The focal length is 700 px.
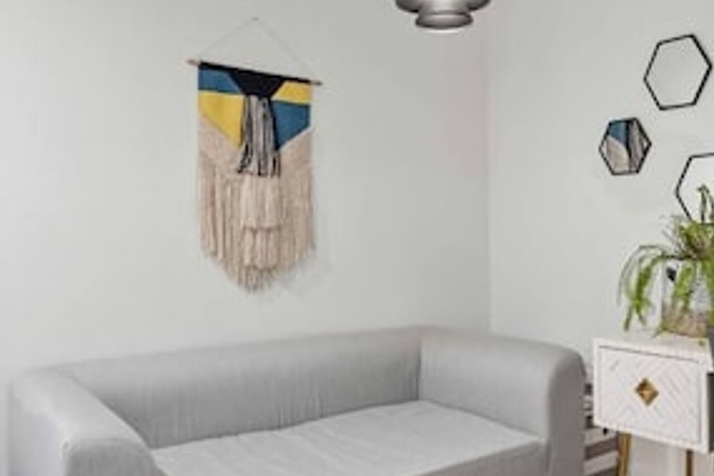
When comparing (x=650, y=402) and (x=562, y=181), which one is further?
(x=562, y=181)

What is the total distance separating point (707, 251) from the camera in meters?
2.29

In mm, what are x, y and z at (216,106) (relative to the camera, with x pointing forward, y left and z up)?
(2946, 547, 525)

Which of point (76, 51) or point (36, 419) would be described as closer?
point (36, 419)

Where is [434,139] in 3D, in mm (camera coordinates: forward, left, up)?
(3546, -411, 496)

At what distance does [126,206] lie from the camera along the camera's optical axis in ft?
9.06

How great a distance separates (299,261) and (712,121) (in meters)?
1.82

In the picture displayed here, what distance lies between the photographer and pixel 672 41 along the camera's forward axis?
2808 mm

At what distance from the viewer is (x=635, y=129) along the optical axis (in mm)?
2952

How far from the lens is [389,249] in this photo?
3.41 m

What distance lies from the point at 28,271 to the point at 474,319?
82.7 inches

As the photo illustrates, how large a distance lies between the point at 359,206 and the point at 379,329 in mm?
585

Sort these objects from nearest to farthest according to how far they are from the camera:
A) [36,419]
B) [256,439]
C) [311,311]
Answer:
[36,419] < [256,439] < [311,311]

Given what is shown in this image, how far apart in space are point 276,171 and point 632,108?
1572 mm

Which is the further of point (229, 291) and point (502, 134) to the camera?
point (502, 134)

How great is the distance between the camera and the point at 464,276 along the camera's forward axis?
3.64m

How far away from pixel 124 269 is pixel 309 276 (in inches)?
30.8

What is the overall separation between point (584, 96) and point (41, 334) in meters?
2.47

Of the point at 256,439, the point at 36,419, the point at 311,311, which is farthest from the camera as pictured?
the point at 311,311

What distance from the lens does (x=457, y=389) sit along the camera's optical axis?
115 inches

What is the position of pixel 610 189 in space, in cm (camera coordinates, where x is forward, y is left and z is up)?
(306, -116, 22)

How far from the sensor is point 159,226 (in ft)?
9.27

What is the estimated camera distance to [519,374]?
265 cm
